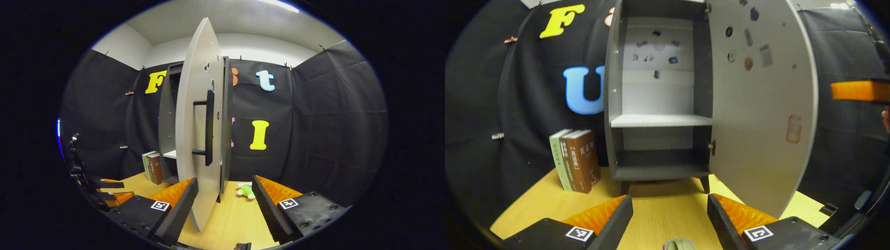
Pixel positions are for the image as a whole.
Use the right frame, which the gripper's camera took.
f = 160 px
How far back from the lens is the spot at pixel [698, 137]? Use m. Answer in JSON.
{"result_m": 0.675}
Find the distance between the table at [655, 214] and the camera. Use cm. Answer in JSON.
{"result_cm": 44.3}
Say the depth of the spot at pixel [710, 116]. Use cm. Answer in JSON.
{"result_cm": 57.3}
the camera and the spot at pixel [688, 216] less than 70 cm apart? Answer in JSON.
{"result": true}
